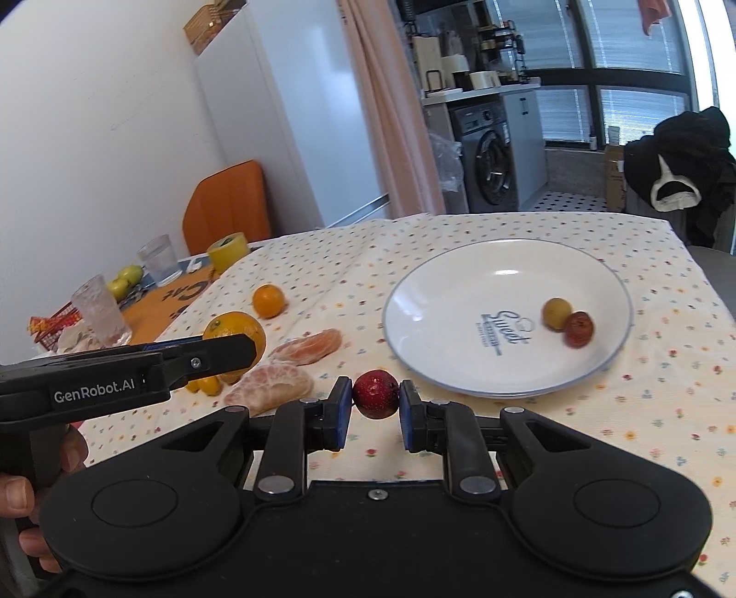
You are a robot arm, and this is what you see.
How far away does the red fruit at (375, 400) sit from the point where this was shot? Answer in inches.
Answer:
5.1 inches.
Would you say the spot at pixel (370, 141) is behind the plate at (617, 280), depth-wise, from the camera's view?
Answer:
Yes.
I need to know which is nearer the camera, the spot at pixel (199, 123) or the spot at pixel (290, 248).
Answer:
The spot at pixel (290, 248).
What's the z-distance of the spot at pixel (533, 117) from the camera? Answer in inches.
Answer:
80.0 inches.
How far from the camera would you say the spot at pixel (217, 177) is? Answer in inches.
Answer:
47.1 inches.
